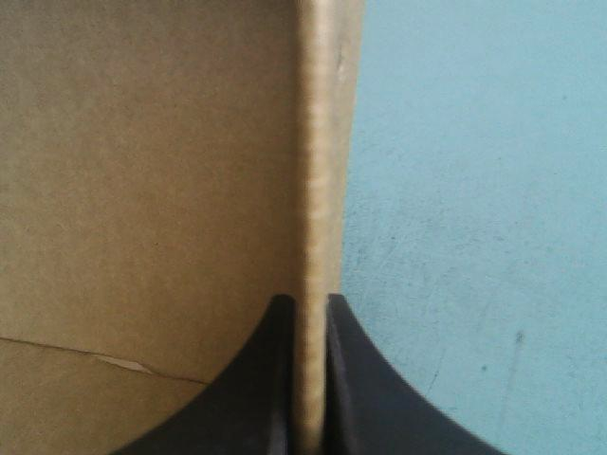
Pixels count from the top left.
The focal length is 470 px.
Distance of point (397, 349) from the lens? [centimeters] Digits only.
35.9
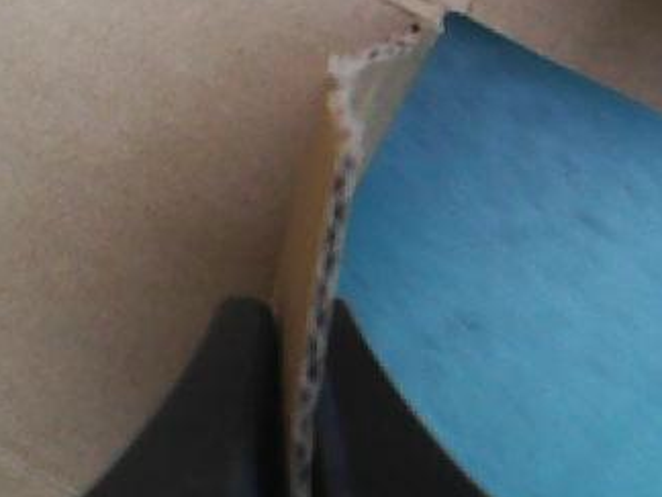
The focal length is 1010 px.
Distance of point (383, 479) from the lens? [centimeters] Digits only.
8.4
